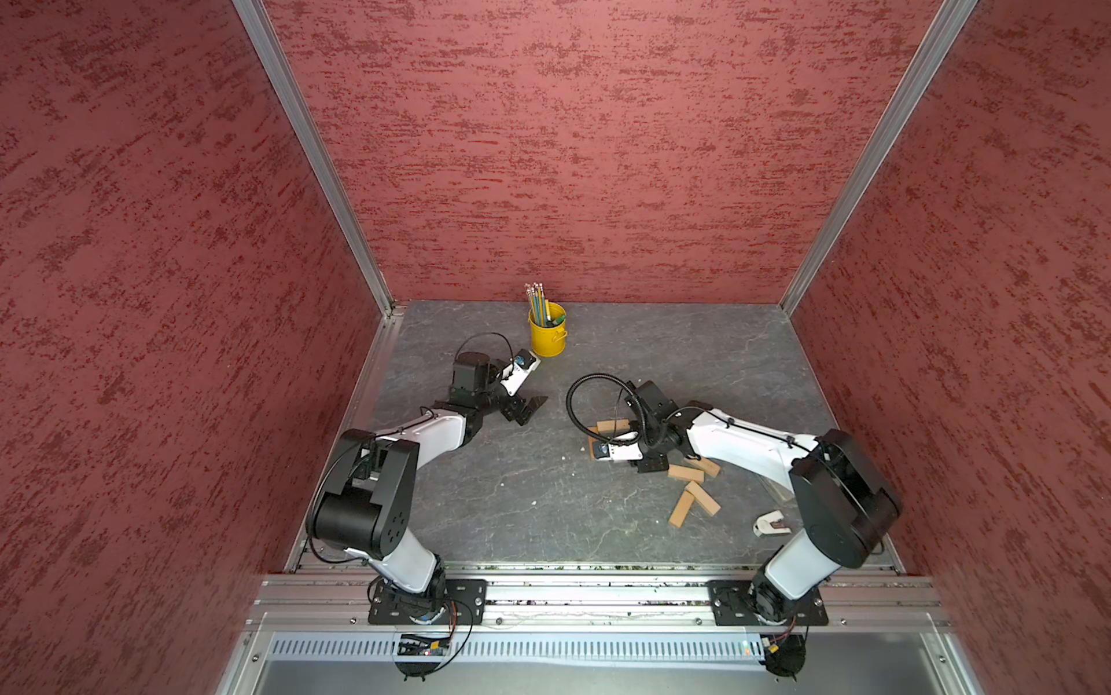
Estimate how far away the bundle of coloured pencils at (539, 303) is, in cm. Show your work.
Actual size ≈ 11.2 cm
Edges: (535, 281), (543, 325)
Size in pixels = √((543 − 535)² + (325 − 281)²) = 45 px
Focal length ≈ 420 px
Depth = focal length × actual size / size in pixels = 420 × 11.2 / 45 = 104.5 cm
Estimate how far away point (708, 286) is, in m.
1.212
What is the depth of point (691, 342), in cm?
115.8
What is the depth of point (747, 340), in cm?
116.3
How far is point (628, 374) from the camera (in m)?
1.085
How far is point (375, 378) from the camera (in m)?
1.118
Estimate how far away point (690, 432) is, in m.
0.635
